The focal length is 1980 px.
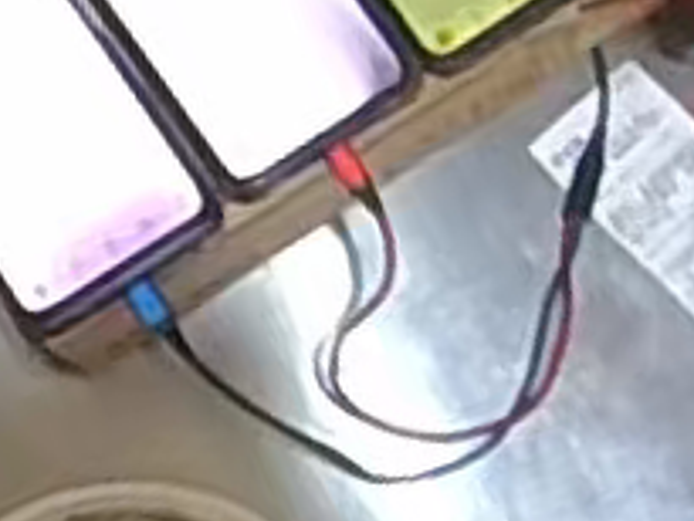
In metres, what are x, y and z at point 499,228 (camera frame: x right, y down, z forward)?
(0.056, -0.012, 0.733)

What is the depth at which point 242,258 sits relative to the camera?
66.4cm

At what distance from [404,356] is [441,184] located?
6.9 cm

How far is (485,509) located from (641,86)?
16.8 centimetres

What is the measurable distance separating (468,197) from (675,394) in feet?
0.353

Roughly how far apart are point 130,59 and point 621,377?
0.206 metres

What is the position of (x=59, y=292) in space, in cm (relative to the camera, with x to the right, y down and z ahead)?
(-9.1, 1.0, 63.6)

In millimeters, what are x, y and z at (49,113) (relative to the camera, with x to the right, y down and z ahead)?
(-97, -48, 656)

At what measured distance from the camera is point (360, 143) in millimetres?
651

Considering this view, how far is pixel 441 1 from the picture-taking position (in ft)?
2.153

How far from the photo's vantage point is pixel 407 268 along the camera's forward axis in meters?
0.731

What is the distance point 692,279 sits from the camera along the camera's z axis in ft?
2.353

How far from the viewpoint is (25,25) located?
2.184 ft

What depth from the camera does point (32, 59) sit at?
66.2 cm

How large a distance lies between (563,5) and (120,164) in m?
0.156

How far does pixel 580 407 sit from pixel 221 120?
167 mm

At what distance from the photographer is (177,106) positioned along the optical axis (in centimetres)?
65.5

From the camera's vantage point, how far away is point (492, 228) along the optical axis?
0.734 meters
